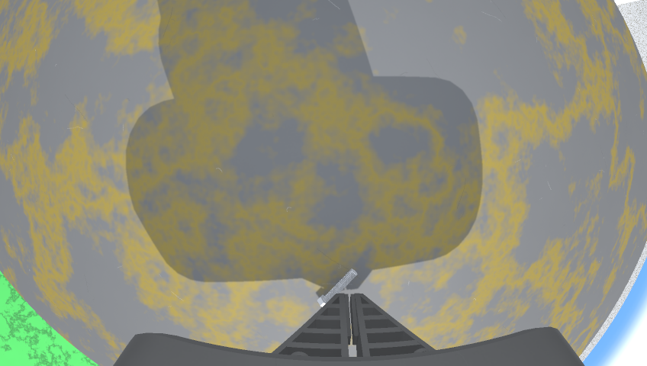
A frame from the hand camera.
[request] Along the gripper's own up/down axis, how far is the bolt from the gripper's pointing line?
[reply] up 6 mm
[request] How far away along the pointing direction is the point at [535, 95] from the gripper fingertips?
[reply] 27 mm
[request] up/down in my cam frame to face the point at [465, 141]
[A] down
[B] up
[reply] B
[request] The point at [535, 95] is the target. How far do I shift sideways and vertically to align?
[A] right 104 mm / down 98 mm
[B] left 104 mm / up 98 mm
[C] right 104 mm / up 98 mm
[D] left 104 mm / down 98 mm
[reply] C
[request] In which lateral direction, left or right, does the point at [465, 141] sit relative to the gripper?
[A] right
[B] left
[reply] A
